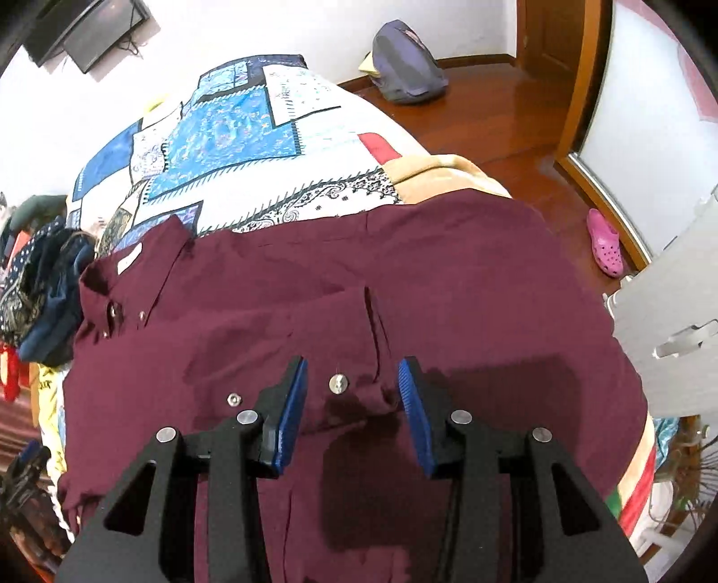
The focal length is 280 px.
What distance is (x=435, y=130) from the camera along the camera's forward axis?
3.077 ft

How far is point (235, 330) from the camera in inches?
7.90

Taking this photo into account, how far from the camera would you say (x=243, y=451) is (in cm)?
6.1

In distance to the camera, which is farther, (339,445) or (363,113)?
(363,113)

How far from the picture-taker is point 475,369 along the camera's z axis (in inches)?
6.32

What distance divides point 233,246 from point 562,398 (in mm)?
300

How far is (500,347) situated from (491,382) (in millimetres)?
24

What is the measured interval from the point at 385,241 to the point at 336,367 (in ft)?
0.33

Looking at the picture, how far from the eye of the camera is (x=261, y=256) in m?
0.23

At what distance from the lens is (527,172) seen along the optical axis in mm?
778

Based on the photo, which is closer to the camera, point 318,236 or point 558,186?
point 318,236

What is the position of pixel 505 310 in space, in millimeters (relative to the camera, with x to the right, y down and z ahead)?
(107, 9, 171)

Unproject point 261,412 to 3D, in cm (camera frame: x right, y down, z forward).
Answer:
(-2.8, 3.6, 7.8)

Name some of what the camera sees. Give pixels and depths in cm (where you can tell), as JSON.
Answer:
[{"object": "grey backpack", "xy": [406, 62], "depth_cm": 89.3}, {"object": "pink clog", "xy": [605, 242]}, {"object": "dark screen", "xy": [85, 27]}, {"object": "maroon shirt", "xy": [404, 287], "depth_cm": 19.3}, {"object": "patchwork bedspread", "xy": [234, 134], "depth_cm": 39.1}]

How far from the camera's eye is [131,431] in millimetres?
158

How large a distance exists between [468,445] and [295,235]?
8.30 inches

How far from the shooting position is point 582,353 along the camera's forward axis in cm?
14.5

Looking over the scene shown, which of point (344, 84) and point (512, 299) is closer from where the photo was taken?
point (512, 299)
